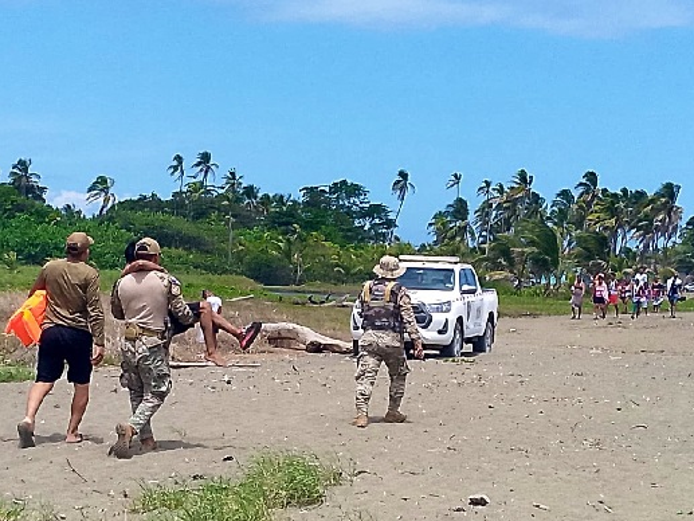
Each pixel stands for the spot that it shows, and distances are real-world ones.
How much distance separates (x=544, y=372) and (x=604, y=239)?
46559 millimetres

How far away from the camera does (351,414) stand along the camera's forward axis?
37.9 feet

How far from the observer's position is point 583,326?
36.3 m

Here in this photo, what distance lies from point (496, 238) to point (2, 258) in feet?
96.1

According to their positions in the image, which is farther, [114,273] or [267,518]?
[114,273]

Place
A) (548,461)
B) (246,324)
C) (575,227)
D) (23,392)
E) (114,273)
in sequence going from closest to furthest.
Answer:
(548,461), (23,392), (246,324), (114,273), (575,227)

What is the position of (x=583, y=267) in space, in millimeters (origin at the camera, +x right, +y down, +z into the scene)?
(12896, 403, 62014)

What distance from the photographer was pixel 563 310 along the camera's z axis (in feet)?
160

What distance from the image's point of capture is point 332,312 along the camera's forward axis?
113 ft

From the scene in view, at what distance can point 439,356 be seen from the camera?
19785mm

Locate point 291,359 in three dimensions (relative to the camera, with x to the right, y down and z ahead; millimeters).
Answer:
(-946, 1696, 19444)

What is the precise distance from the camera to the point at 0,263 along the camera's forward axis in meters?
64.3

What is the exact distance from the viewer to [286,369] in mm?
16741

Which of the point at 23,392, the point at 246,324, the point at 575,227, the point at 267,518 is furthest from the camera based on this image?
the point at 575,227

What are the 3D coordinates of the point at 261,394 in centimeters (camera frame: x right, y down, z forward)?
(-102, 158, 1339)

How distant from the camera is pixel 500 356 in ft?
67.7

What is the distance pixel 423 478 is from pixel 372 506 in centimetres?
102

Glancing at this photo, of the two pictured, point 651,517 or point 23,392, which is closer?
point 651,517

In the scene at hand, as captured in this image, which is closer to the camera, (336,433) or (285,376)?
(336,433)

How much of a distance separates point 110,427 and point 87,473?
258cm

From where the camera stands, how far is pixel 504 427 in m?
10.6

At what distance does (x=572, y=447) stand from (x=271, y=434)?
2.65 metres

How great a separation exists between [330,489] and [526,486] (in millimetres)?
1331
